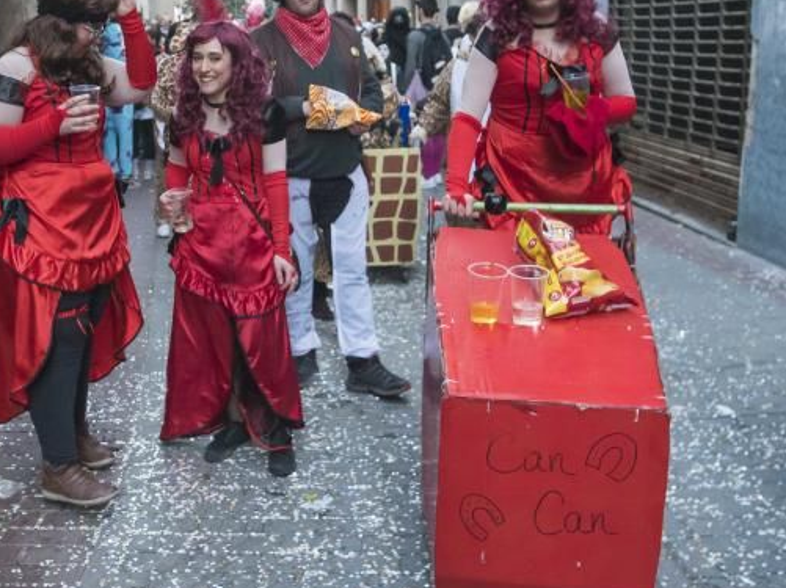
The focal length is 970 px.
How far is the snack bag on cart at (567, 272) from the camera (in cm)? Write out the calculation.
Edge pixels: (532, 212), (572, 317)
Physical size ≈ 30.7 cm
Size in pixels = √((572 - 532)² + (317 - 212)²) = 112 px
Depth = focal length · physical size / size in pixels = 970 · 30.7 / 112 = 265.9 cm
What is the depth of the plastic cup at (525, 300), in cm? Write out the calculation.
Edge pixels: (528, 263), (524, 327)
Physical size ≈ 17.9 cm
Size in pixels = √((528 - 524)² + (327 - 263)²) = 64 px
Depth = focal length · physical size / size in pixels = 970 · 17.9 / 64 = 271.3 cm
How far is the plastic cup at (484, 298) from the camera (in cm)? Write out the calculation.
Edge pixels: (487, 261), (487, 326)
Physical size ≈ 18.2 cm
Size in pixels = 326 - 261 = 65 px
Depth = focal length · physical size / size in pixels = 970 · 18.2 / 65 = 271.6 cm
